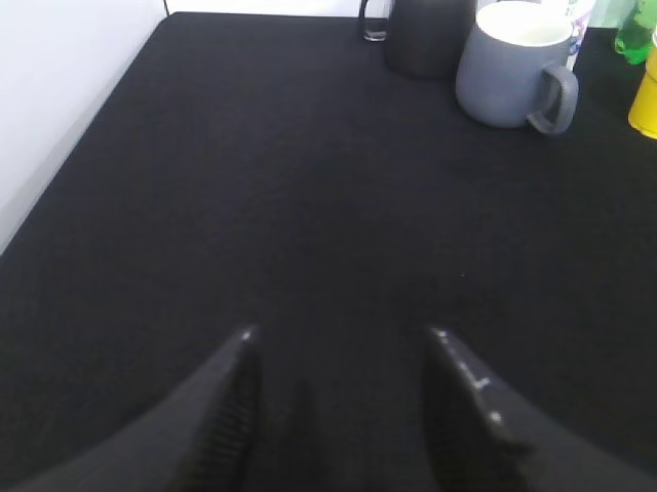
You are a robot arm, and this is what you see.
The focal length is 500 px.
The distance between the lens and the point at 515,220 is 36.3 cm.
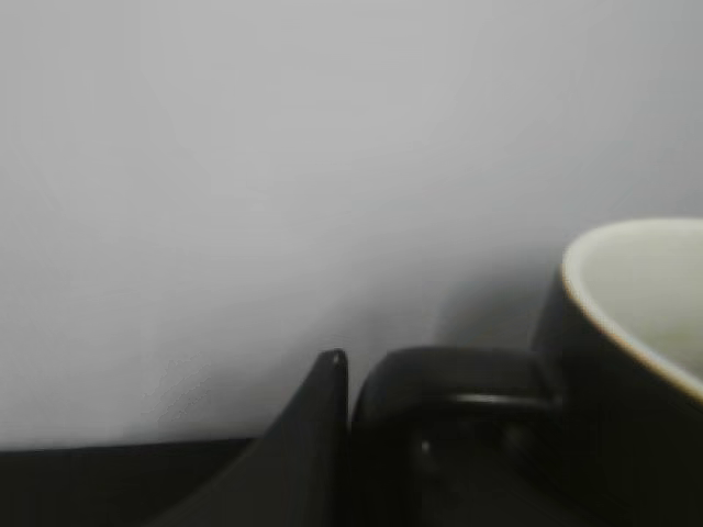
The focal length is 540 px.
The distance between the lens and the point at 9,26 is 12.1 cm.
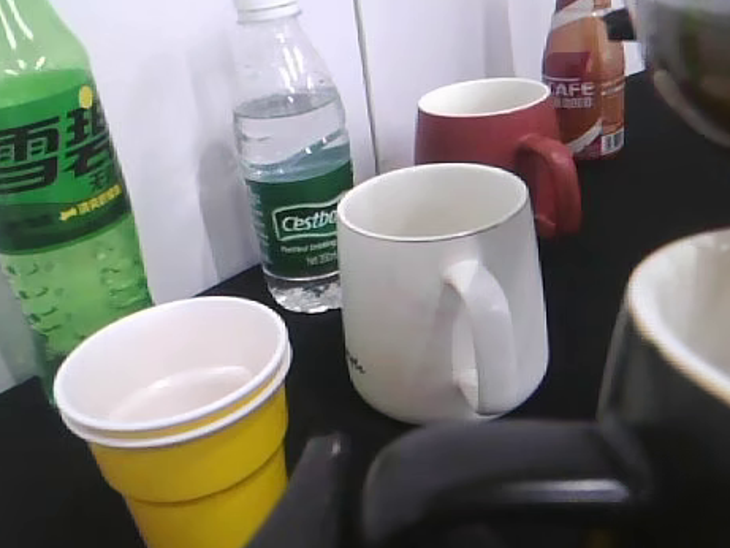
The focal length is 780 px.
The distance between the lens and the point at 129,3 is 36.7 cm.
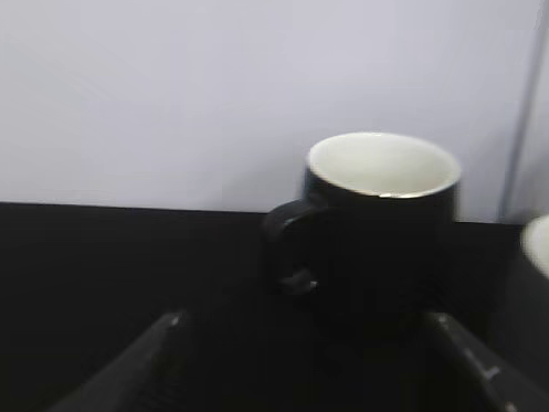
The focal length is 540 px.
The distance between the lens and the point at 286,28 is 38.9 cm.
